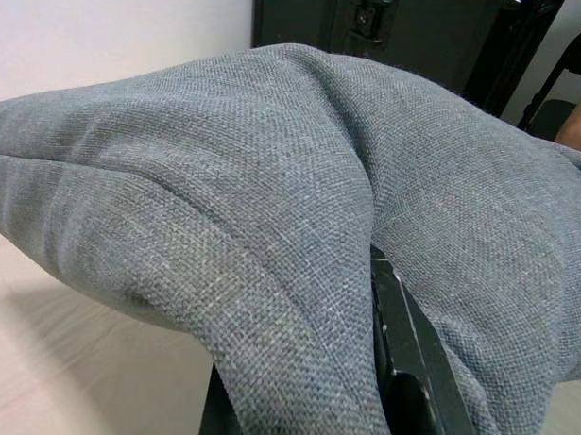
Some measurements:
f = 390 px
The distance from the camera to the surface at (79, 365) exceeds that to the grey pillow at (270, 177) by 36.6 cm.
The surface at (197, 280) sits 6.1 cm from the camera.
Compared with the surface at (239, 75), the surface at (495, 134) is farther from the lens by 2.3 cm.
The surface at (300, 69) sits 12.0 cm from the camera.
From the lens, the surface at (495, 333) is about 8.2 cm away.
From the lens, the surface at (126, 249) is about 6.9 cm away.
